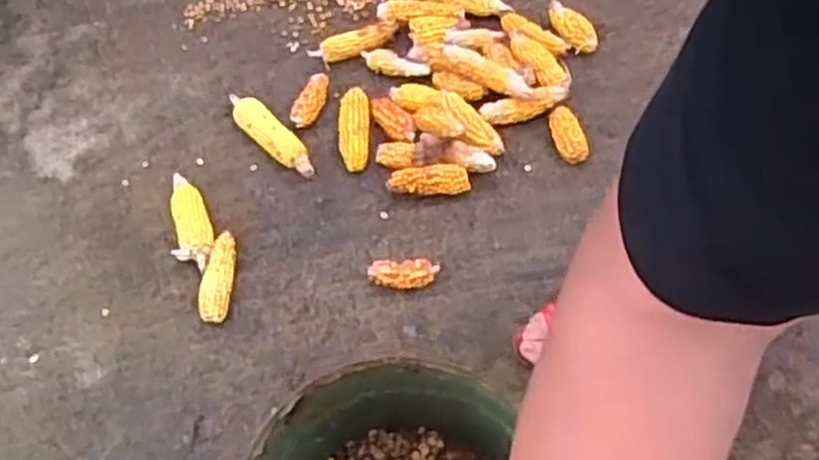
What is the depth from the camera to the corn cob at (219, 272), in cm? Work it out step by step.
Edges: (225, 230), (210, 324)
Actual span parallel to the image plane ≈ 13.4 cm
Span in the image = √((225 - 210)² + (324 - 230)²) = 95 px
Focal length ≈ 780 px
Depth = focal length · actual span / span in the image = 780 · 13.4 / 95 = 110.0 cm
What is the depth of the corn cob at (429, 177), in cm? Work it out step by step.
Edges: (386, 182), (471, 181)
Actual span parallel to the image plane ≈ 12.4 cm
Span in the image = √((471 - 386)² + (182 - 181)²) = 85 px
Depth = focal length · actual span / span in the image = 780 · 12.4 / 85 = 113.8 cm
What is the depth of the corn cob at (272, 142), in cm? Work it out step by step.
Edges: (230, 96), (313, 176)
Actual span parallel to the image plane ≈ 18.0 cm
Span in the image = √((313 - 230)² + (176 - 96)²) = 115 px
Depth = focal length · actual span / span in the image = 780 · 18.0 / 115 = 122.1 cm
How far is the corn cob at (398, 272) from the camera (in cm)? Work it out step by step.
Edges: (366, 275), (438, 273)
Actual span parallel to the image plane ≈ 9.9 cm
Span in the image = √((438 - 366)² + (275 - 273)²) = 72 px
Depth = focal length · actual span / span in the image = 780 · 9.9 / 72 = 107.2 cm
